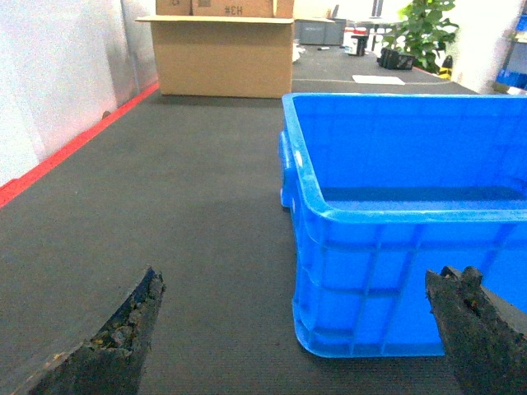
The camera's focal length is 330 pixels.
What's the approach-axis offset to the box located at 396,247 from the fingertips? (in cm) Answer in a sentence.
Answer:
Only counting the approach direction, the box located at 396,247 is forward of the fingertip plane by 12.5 centimetres.
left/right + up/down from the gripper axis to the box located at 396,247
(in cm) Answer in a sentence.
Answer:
It's 8.6 centimetres right and 8.5 centimetres down in the gripper's frame.
